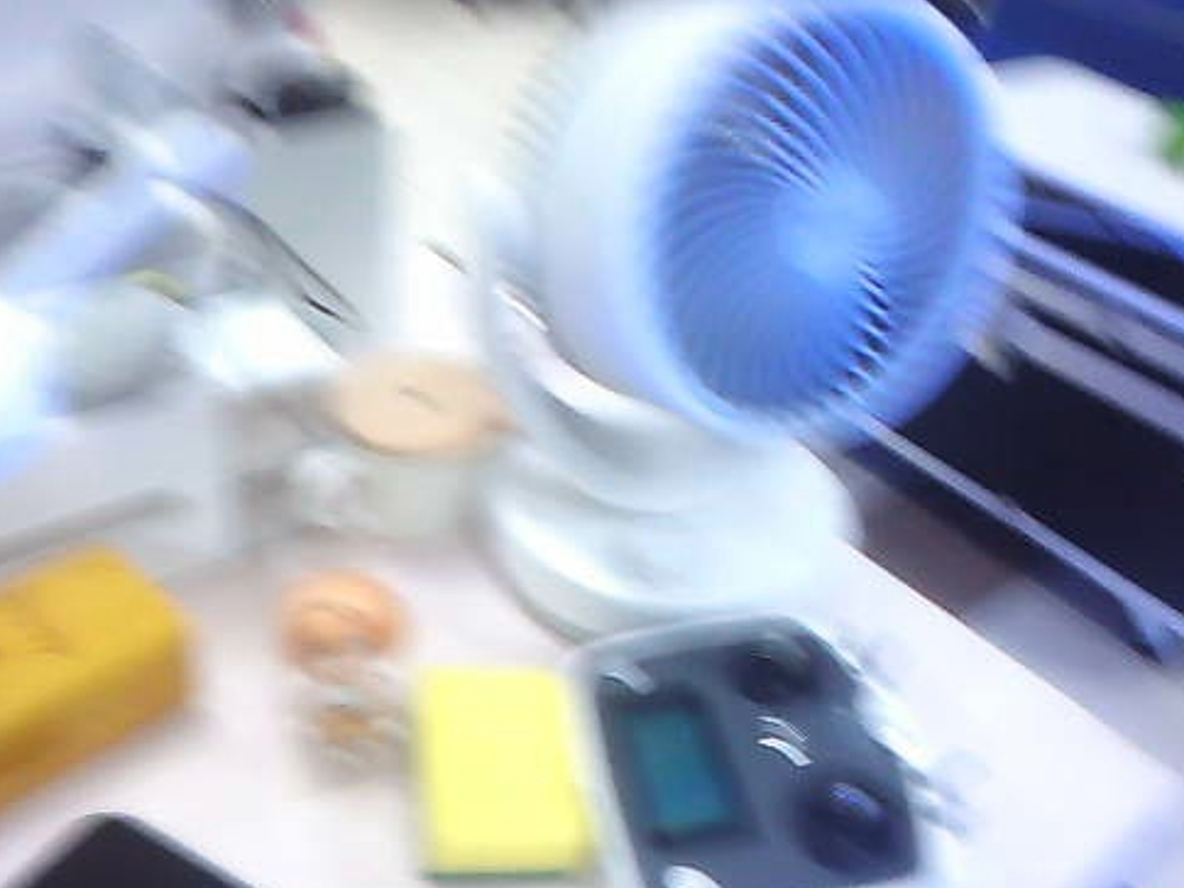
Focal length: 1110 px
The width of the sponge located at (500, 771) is 0.074 m.
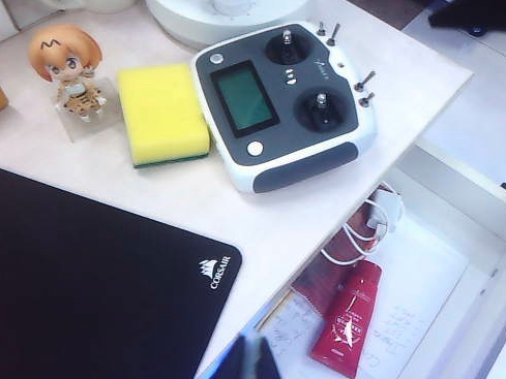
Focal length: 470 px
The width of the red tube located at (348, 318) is 0.045 m.
